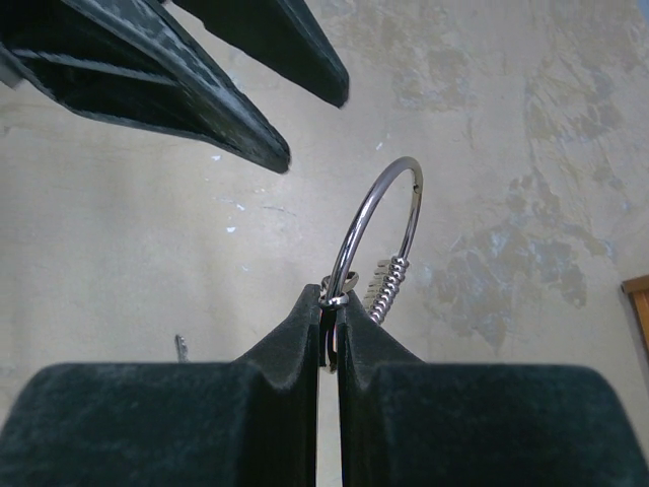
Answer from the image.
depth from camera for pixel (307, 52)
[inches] Depth: 4.6in.
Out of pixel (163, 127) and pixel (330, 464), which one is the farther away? Farther: pixel (330, 464)
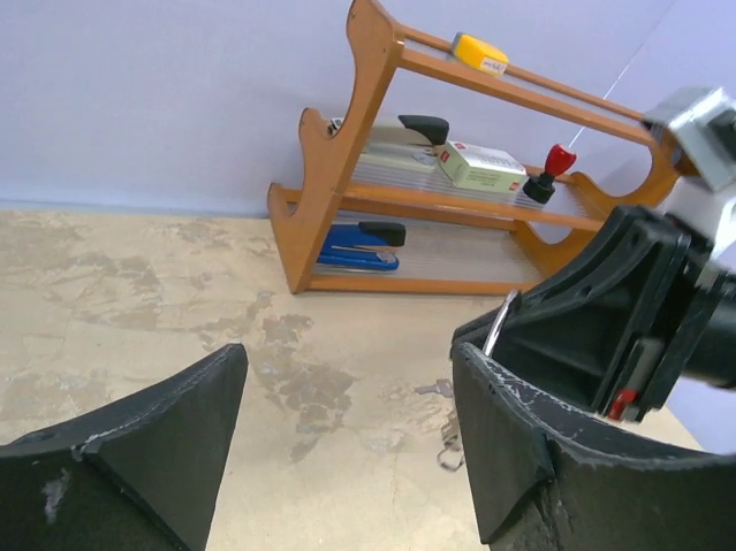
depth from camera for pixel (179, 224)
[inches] Depth: 21.7in.
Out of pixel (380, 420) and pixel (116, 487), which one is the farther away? Farther: pixel (380, 420)
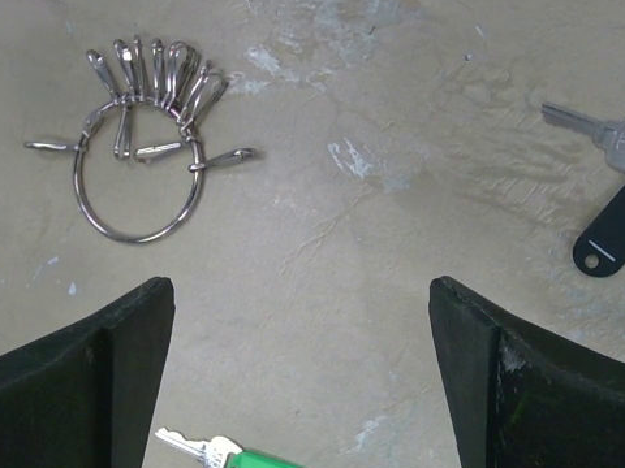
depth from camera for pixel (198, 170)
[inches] Depth: 10.8in.
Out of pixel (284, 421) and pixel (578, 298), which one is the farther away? Farther: pixel (284, 421)
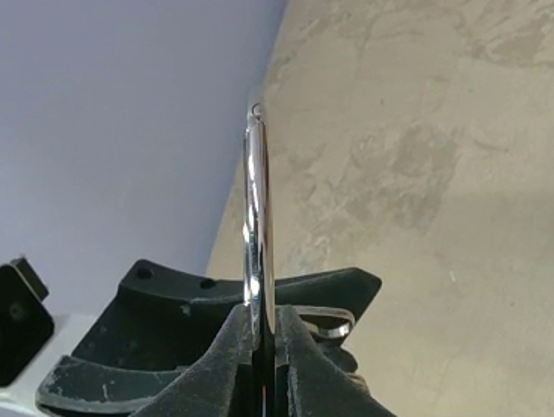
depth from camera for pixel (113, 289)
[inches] Depth: 29.6in.
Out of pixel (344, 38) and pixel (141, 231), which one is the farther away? Farther: pixel (141, 231)
